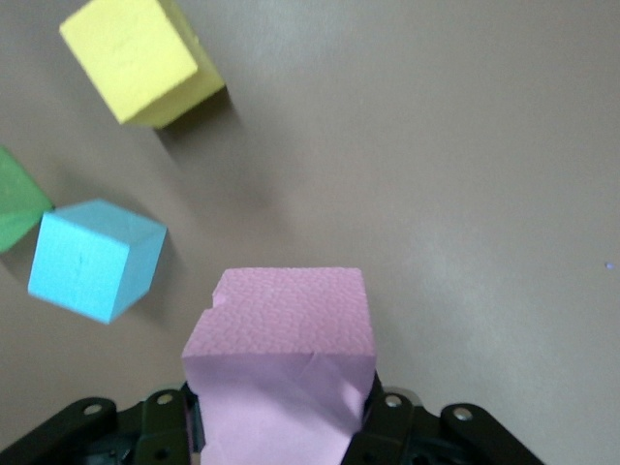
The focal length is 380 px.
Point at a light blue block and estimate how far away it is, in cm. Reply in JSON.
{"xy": [93, 258], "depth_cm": 24.4}
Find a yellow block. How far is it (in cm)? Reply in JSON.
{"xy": [136, 57], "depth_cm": 21.6}
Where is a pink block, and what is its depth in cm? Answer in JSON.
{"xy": [281, 340], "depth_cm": 11.8}
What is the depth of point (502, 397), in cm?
32.6
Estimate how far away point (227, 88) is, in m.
0.274
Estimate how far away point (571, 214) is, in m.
0.286
